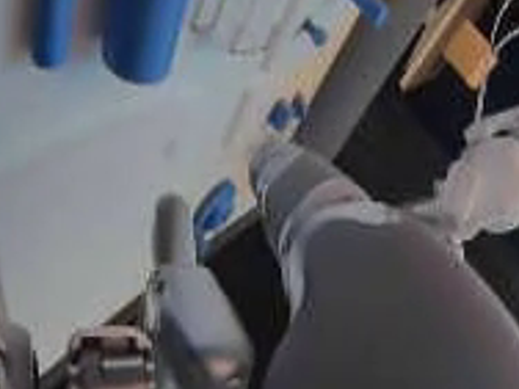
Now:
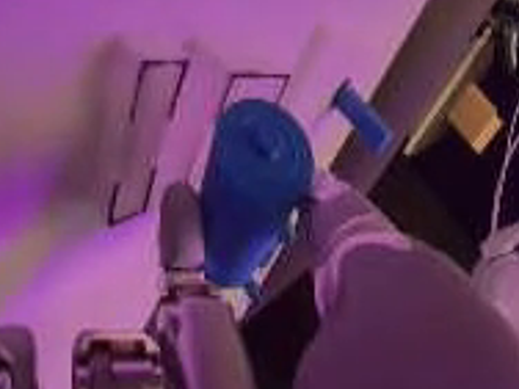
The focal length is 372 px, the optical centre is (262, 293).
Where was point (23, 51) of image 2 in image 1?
out of view
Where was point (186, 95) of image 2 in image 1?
out of view
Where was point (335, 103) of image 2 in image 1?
out of view
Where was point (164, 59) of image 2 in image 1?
out of view
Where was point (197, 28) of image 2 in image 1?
out of view
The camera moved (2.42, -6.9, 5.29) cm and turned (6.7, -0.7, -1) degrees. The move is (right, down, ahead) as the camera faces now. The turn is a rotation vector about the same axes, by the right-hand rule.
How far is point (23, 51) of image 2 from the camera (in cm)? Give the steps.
Same point in image 1: out of view, so can't triangulate
Depth by eye ≈ 7.5 cm
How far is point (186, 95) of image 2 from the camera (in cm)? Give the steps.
Same point in image 1: out of view, so can't triangulate
Depth by eye ≈ 11.6 cm
